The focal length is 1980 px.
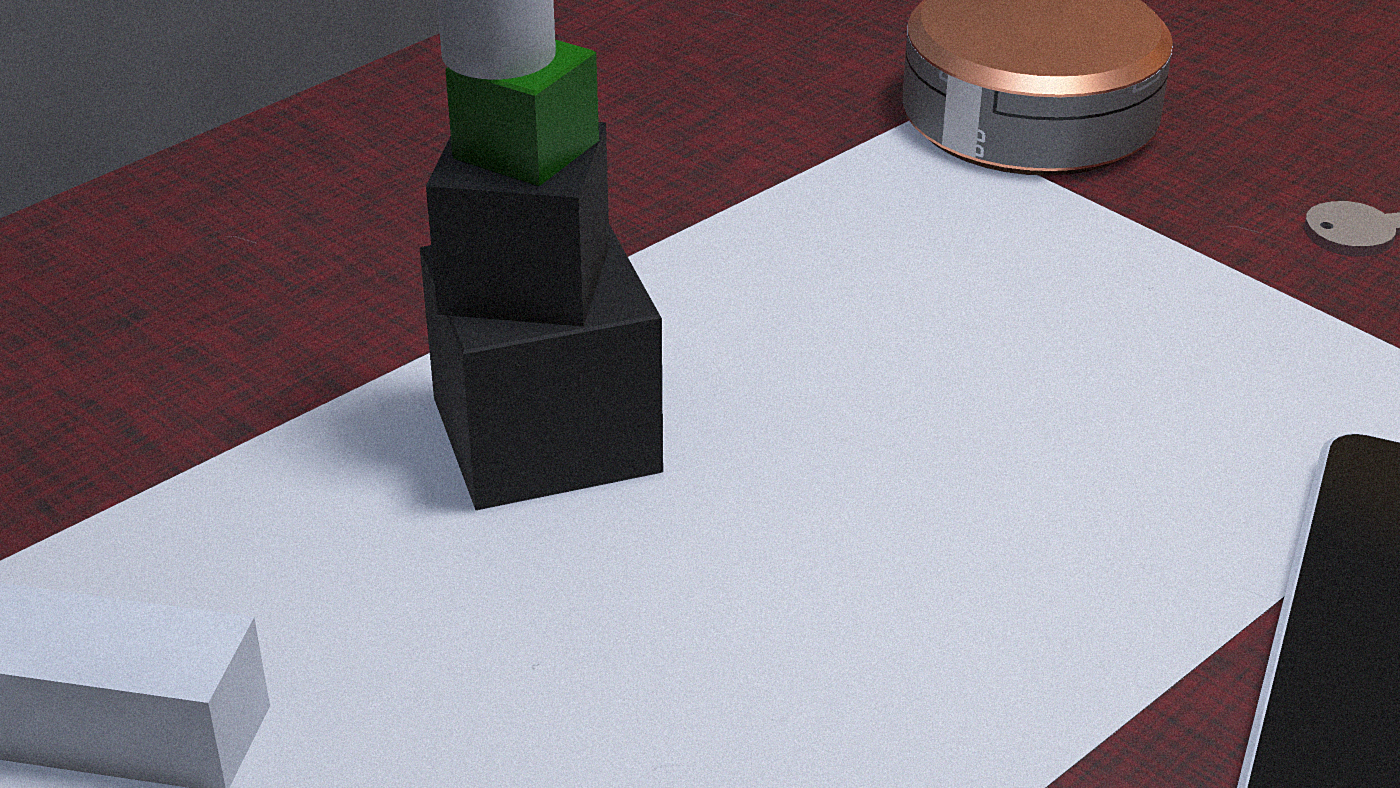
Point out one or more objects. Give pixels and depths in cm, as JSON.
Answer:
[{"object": "cube", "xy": [526, 117], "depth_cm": 44.7}]

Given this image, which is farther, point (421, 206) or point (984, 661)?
point (421, 206)

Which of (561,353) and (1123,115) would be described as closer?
(561,353)

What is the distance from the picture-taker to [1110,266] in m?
0.587

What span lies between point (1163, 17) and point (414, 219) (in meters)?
0.293

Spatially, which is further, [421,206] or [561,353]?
[421,206]

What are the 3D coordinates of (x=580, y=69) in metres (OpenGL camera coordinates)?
(-0.027, 0.075, -0.455)

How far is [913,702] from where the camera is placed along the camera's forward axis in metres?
0.443

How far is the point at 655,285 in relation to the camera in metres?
0.578

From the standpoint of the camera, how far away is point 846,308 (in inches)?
22.41

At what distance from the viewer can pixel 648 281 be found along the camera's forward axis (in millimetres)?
580

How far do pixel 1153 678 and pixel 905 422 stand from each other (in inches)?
4.21

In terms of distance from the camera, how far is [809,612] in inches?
18.37

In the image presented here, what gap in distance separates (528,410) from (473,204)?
5.5cm

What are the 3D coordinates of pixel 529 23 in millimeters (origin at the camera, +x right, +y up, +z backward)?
(-38, 82, -442)

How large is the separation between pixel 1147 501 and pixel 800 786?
132 mm

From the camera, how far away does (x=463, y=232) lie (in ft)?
1.521

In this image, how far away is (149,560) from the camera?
481 mm
